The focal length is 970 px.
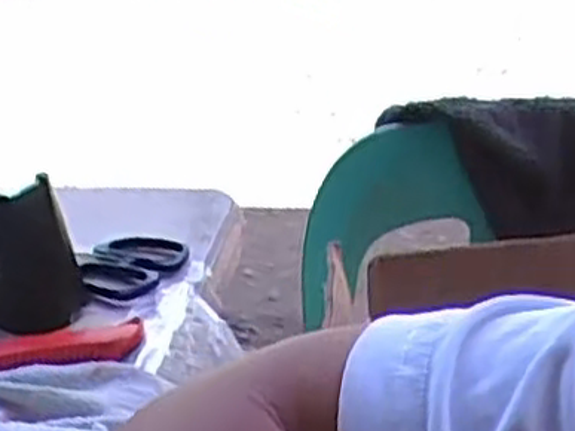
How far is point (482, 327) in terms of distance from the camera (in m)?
0.25

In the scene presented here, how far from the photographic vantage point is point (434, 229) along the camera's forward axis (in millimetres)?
852

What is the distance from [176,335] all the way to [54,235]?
0.10 meters

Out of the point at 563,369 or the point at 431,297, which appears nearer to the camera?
the point at 563,369

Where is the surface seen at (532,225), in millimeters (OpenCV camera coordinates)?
(228, 9, 893)

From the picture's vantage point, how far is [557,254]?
68.5cm

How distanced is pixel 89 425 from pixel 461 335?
1.178 ft

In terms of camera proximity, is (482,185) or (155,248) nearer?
(155,248)

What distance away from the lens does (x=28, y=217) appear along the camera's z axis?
2.137ft

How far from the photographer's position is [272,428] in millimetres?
238

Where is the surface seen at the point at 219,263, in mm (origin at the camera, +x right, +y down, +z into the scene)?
(-52, 37, 756)

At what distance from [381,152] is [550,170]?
0.509 feet

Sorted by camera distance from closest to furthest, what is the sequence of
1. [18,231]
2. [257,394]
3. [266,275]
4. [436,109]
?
1. [257,394]
2. [18,231]
3. [436,109]
4. [266,275]

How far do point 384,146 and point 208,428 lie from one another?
601 millimetres

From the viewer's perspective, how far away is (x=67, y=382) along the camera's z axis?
0.59m

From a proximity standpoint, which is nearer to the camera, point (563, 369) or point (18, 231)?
point (563, 369)

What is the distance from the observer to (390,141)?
82.3cm

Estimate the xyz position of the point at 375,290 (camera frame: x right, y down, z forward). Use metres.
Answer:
(0.064, 0.055, 0.705)

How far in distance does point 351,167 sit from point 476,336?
1.919 feet

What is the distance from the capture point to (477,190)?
2.794ft

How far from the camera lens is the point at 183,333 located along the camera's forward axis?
0.67m

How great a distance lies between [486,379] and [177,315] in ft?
1.52

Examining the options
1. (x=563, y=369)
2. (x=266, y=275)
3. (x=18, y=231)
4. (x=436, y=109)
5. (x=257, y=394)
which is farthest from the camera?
(x=266, y=275)
